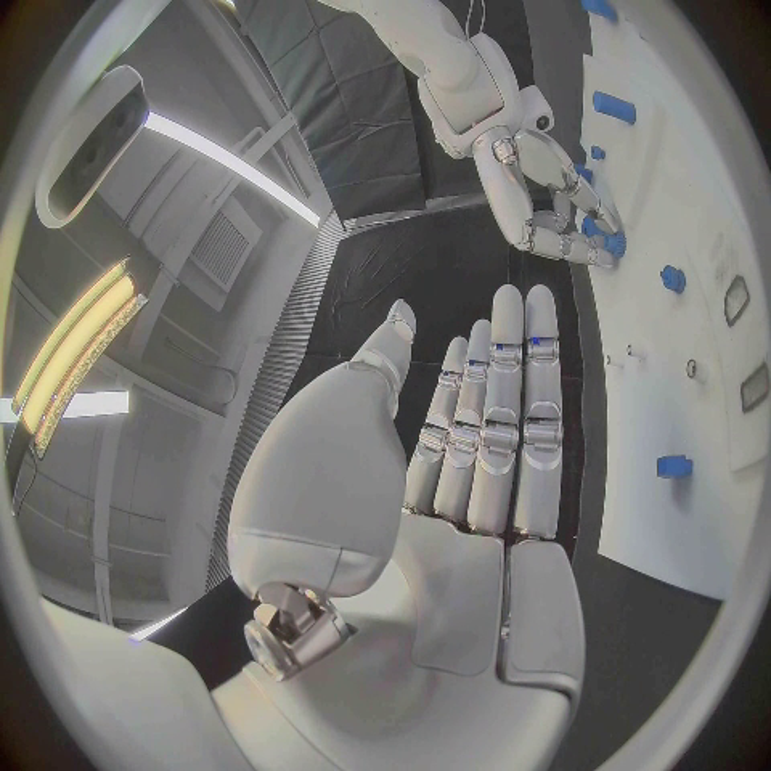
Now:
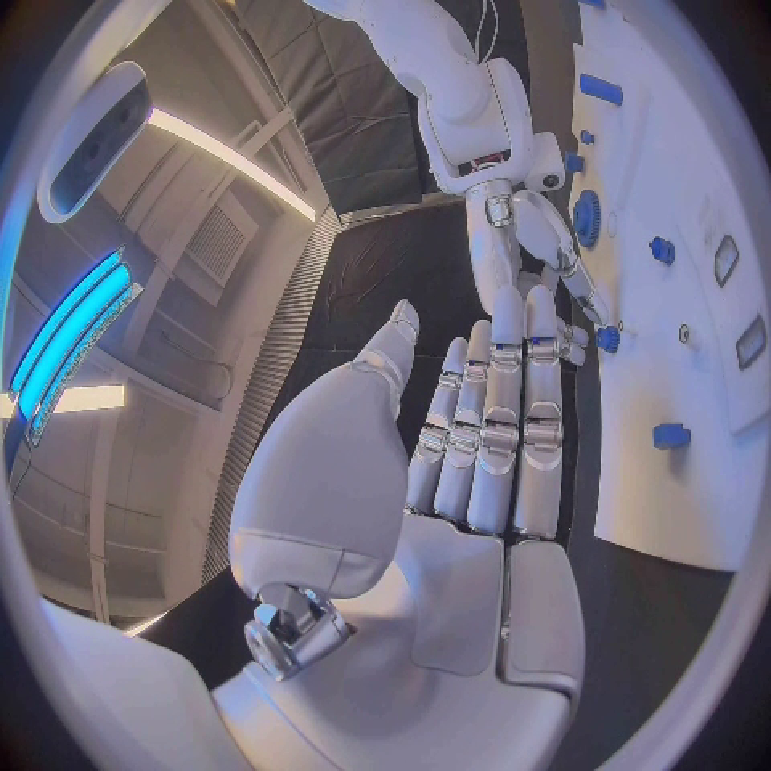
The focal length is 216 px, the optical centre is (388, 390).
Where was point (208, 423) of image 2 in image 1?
[212, 428]
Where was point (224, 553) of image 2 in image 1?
[227, 557]
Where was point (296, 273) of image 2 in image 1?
[300, 279]
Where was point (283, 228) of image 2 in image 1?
[287, 234]
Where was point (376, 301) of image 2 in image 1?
[380, 308]
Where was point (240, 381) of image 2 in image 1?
[244, 387]
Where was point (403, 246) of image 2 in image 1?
[407, 253]
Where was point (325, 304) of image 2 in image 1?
[329, 310]
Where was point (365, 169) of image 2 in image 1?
[368, 176]
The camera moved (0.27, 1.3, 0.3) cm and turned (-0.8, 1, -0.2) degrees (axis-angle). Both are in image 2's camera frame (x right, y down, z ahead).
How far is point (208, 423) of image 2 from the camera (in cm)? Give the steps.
Match in image 1: (212, 428)
Lens distortion: too large to triangulate
Depth by eye ≈ 146.6 cm
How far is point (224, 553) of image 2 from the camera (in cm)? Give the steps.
Match in image 1: (227, 557)
Lens distortion: too large to triangulate
Depth by eye ≈ 106.3 cm
